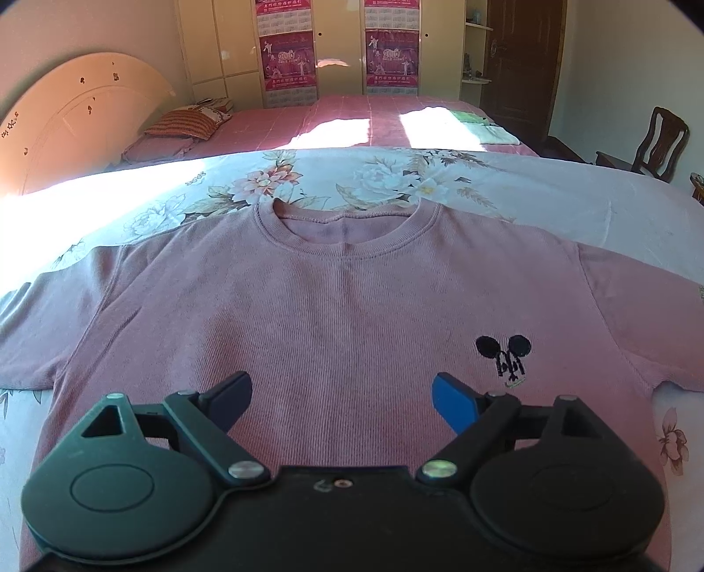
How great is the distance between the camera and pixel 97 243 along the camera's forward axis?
358 mm

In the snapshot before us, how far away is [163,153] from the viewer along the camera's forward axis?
133.5 centimetres

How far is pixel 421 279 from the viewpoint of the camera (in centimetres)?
26.6

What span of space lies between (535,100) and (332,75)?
2.036 meters

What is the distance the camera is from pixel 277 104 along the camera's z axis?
7.155 feet

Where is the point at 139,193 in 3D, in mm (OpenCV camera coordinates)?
(-335, -172, 439)

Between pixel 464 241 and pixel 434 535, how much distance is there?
29.8cm

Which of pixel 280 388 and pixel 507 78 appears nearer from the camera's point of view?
pixel 280 388

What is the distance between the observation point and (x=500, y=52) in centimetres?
209.5

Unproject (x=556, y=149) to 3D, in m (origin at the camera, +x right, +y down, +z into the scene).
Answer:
(2.142, -1.505, 2.552)

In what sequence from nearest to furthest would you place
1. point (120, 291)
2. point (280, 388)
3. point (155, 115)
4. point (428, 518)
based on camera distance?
point (428, 518) < point (280, 388) < point (120, 291) < point (155, 115)

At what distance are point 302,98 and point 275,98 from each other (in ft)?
0.674

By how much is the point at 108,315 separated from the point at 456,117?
60.55 inches

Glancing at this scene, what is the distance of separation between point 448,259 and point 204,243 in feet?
0.815

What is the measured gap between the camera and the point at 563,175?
1.361ft

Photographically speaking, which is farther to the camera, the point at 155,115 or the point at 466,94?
the point at 466,94

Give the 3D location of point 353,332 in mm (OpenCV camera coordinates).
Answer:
(7, 25, 238)

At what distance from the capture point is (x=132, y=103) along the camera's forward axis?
1.309 meters

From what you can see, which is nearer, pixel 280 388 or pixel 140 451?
pixel 140 451

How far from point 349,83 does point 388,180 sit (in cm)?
222.1

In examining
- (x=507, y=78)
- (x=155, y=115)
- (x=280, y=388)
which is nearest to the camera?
(x=280, y=388)

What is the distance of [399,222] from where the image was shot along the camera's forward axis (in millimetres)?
324

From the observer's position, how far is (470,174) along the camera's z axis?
0.408 meters
